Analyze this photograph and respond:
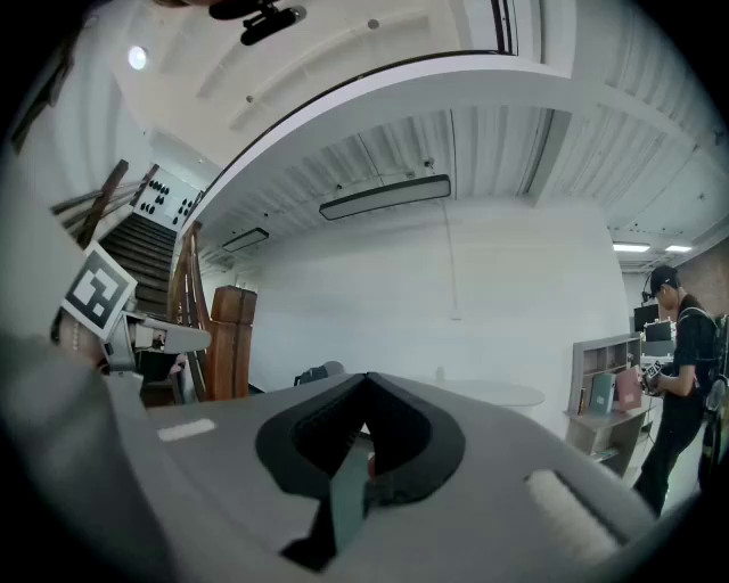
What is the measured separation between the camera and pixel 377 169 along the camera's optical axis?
1400mm

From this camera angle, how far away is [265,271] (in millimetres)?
2713

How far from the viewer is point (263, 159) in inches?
40.33

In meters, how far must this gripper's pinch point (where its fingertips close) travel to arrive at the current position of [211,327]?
0.80

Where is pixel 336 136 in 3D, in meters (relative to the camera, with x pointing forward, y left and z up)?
(0.893, 0.201, 1.001)

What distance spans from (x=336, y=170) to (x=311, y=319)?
1.67 metres

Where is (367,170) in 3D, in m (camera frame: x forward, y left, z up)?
(1.420, 0.000, 1.113)

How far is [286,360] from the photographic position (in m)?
2.04

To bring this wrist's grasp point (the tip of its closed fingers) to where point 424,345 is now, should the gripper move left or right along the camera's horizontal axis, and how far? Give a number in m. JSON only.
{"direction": "right", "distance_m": 0.518}

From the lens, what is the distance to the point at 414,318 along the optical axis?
1.55 meters

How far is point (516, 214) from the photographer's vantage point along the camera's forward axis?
53.13 inches

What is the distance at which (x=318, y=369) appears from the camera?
1.71 meters

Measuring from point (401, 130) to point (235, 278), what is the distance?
3.98 meters

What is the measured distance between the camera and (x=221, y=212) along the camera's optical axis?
158.4 cm

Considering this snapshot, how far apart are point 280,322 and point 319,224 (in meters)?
1.52

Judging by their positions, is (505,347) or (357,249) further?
(357,249)

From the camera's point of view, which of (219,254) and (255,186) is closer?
(255,186)

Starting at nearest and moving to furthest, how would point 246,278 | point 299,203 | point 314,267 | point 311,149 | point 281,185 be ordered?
point 311,149 < point 281,185 < point 299,203 < point 314,267 < point 246,278

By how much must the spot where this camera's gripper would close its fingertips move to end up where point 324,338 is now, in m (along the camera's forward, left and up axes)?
(1.784, 0.490, -0.525)

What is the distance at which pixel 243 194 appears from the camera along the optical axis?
135.3 cm

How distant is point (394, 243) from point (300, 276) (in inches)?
54.06

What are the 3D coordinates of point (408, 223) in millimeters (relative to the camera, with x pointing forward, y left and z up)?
(1826, -461, 730)

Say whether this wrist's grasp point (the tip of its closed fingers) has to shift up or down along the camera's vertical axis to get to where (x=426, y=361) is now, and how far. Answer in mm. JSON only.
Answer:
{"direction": "down", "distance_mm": 595}

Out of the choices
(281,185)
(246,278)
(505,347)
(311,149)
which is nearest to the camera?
(311,149)

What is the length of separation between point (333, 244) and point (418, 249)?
1.12 m

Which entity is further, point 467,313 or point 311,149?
point 467,313

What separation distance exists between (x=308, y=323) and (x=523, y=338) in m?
2.25
